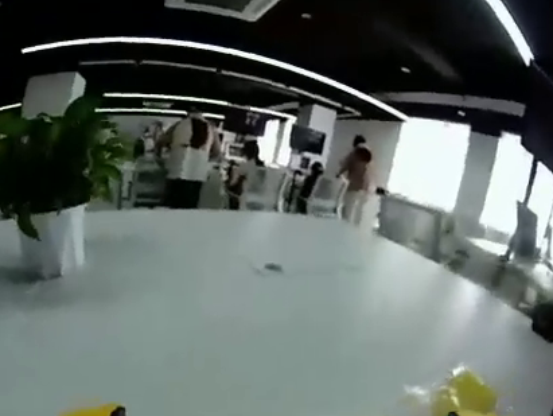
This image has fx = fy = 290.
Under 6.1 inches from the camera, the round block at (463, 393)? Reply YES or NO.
NO
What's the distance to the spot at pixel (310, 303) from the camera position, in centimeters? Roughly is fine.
Depth: 47 centimeters.
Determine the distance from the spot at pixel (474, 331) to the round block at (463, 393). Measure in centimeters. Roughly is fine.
31 centimeters or so.
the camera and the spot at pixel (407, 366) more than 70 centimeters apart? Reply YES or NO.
NO
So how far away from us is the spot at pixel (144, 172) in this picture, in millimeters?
Close to 2903 millimeters.
